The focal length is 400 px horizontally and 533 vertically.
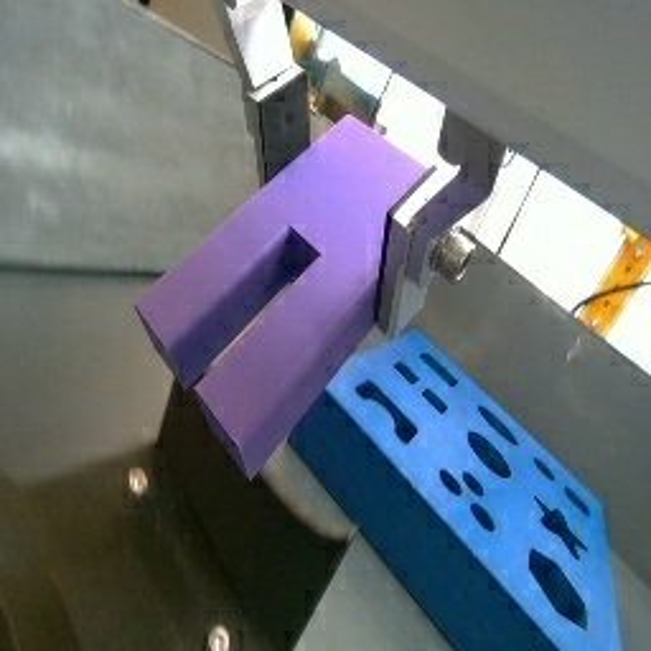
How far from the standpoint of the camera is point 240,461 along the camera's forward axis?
10.7cm

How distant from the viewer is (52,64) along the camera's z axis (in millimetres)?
321

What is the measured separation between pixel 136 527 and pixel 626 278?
0.588m

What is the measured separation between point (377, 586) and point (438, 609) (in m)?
0.040

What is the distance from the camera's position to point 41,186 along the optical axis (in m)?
0.302

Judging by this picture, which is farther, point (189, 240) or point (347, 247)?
point (189, 240)

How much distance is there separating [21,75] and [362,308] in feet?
1.090

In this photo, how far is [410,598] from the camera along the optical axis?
26.0cm

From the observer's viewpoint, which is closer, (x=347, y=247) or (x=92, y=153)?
(x=347, y=247)

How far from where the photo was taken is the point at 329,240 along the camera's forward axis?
0.425 ft

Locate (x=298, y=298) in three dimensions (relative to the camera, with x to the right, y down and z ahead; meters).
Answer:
(-0.006, -0.006, 0.120)

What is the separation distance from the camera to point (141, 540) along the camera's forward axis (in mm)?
192

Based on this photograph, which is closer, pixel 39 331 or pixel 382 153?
pixel 382 153

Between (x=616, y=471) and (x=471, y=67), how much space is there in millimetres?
525

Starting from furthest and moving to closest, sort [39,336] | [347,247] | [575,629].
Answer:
[39,336]
[575,629]
[347,247]

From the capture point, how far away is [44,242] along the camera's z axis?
29.8cm

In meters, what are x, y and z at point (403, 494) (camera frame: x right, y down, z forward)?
(0.056, 0.083, 0.260)

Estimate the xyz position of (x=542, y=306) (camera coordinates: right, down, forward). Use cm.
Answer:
(29.0, -1.8, 50.8)

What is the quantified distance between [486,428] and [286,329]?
0.321 meters

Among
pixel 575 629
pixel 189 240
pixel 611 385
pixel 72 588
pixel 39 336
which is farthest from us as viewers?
pixel 611 385

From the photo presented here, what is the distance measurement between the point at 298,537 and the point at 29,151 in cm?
29.8

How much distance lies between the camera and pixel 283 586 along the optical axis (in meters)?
0.182

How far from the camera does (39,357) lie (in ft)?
0.806
